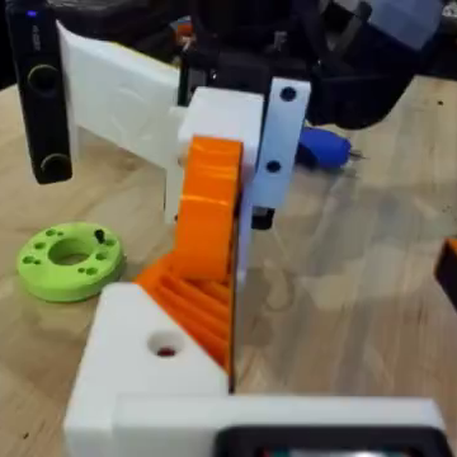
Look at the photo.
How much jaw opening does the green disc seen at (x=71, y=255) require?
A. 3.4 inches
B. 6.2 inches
A.
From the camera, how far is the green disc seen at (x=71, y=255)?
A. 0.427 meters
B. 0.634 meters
A.
